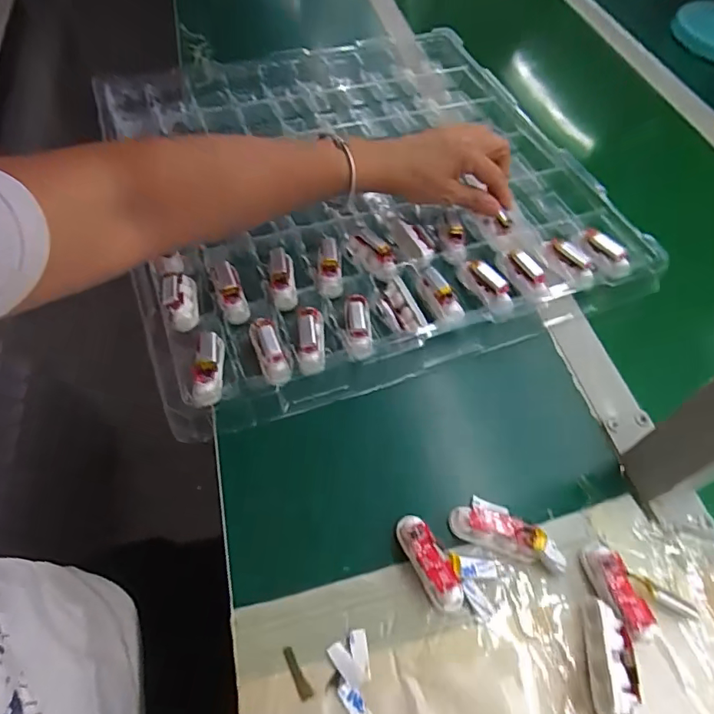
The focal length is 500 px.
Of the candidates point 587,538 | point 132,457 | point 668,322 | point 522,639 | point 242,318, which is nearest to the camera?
point 522,639

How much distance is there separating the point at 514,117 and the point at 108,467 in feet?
3.189

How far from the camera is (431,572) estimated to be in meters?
0.318

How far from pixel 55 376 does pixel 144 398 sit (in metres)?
0.175

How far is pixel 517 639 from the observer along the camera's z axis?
316 mm

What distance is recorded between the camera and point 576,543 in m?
0.352

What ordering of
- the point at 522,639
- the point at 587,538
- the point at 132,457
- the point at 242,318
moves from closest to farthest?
the point at 522,639 → the point at 587,538 → the point at 242,318 → the point at 132,457

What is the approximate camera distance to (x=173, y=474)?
105.6 cm

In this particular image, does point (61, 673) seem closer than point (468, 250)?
Yes

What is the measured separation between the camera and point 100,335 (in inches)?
35.57

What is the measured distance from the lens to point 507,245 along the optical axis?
48.9cm

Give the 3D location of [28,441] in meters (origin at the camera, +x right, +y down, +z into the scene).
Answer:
(-0.655, 0.169, 0.999)

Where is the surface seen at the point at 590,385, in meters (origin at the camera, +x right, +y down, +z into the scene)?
(0.195, 0.023, 0.418)

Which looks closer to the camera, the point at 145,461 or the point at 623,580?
the point at 623,580

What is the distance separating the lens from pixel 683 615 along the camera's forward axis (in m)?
0.320

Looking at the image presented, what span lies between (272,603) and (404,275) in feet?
0.936

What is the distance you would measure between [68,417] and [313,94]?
0.798 meters

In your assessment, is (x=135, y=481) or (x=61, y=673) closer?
(x=61, y=673)

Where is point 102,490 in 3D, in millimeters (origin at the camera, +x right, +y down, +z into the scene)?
(-524, 274, 1030)

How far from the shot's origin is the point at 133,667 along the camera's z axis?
1.257 feet

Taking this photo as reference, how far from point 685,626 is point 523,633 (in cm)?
10.4

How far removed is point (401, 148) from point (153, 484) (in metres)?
0.891

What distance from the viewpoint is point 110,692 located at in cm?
35.9
